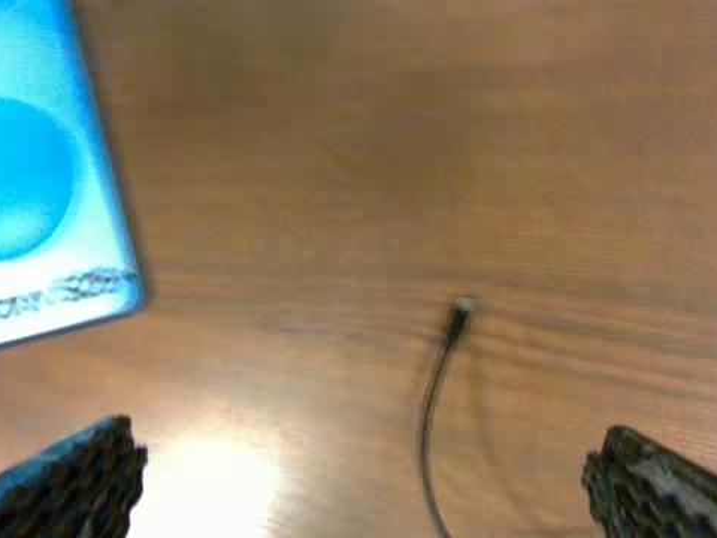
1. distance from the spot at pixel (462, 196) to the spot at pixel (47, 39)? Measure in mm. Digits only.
206
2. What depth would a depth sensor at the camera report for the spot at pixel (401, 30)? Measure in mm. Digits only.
311
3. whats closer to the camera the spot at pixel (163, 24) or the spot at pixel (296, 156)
spot at pixel (296, 156)
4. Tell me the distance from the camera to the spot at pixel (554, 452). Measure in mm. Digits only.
245
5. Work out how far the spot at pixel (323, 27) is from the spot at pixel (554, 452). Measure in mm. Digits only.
308
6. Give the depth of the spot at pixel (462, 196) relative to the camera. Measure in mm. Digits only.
281
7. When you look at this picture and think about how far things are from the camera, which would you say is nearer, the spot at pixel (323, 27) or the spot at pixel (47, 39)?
spot at pixel (47, 39)
